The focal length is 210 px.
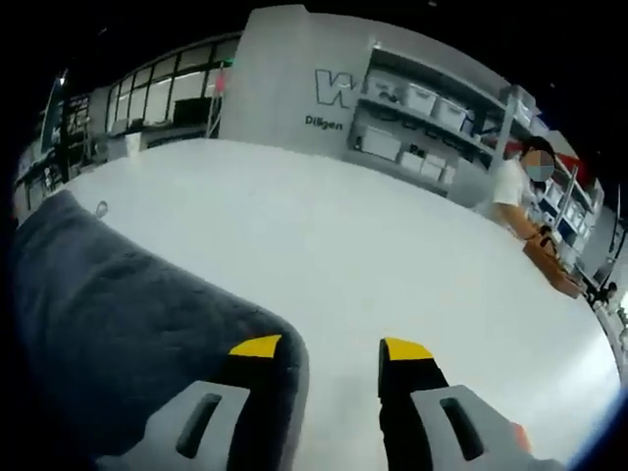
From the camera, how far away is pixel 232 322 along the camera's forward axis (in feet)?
0.410

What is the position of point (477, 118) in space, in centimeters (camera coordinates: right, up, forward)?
(190.4, 157.2, 169.3)

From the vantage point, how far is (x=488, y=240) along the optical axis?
0.480 metres

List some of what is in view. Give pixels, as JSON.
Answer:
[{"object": "towel", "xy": [118, 324]}]

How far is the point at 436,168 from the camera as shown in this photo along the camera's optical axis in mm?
1891

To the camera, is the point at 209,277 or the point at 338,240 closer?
the point at 209,277

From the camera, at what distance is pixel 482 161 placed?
1.957m

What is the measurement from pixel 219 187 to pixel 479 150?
2.832 m

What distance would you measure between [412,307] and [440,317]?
36mm

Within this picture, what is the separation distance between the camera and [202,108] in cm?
203.9

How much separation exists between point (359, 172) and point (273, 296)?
2.139ft

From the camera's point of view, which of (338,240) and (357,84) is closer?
(338,240)

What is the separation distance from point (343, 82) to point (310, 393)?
2.655 meters

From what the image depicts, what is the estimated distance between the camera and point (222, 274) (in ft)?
0.565

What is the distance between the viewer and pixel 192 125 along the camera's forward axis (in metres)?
1.859

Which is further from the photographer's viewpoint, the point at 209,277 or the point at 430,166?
the point at 430,166

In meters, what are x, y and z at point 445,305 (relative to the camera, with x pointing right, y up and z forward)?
(0.141, -0.071, 0.204)

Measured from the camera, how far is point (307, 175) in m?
0.514
